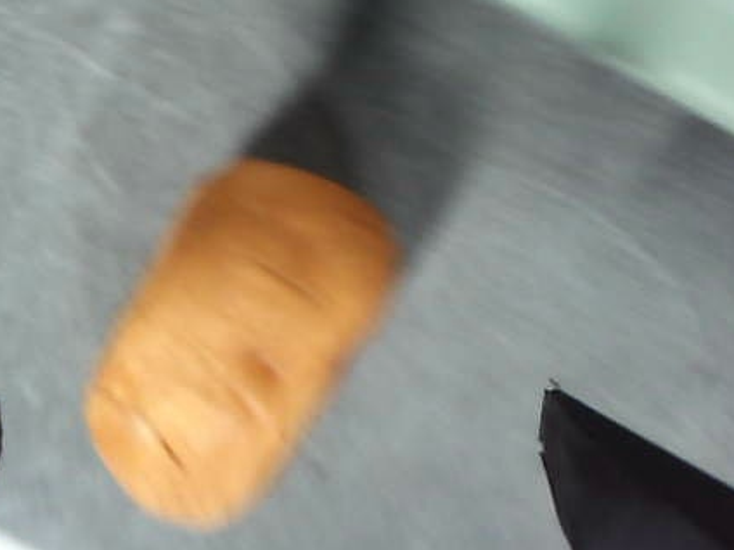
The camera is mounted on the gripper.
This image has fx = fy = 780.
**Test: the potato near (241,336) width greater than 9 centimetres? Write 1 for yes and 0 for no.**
0

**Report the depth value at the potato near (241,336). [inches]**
It's 6.0 inches away.

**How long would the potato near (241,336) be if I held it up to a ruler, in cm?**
Best guess, 8.4 centimetres.

